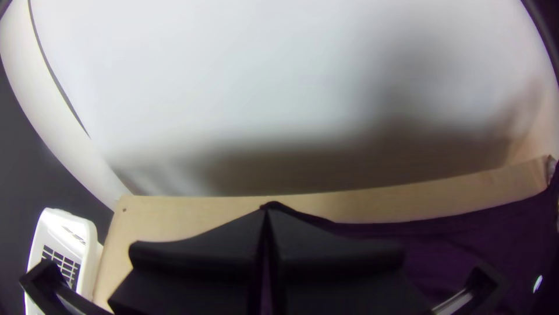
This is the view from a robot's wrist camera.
In camera coordinates, pixel (135, 119) has a depth of 41.5 cm.
Depth-wise, pixel (139, 174) exceeds pixel (171, 89) by 25.1 cm.
Taking depth into account, pixel (237, 177) and pixel (139, 174) are 36.5 cm apart.
In camera coordinates, pixel (237, 177) has a depth of 55.3 cm.
Along the camera's viewing axis, pixel (435, 122) is 34.0 cm out.
Depth-wise, of pixel (279, 137) and pixel (396, 62), the nearer is pixel (396, 62).
